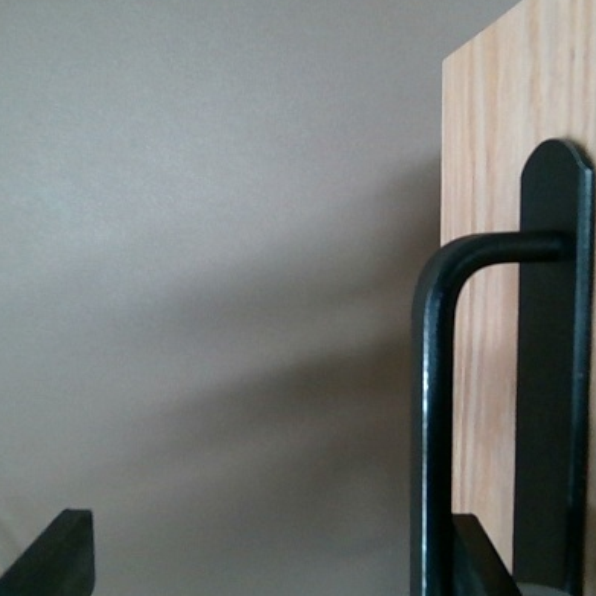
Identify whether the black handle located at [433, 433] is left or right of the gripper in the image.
right
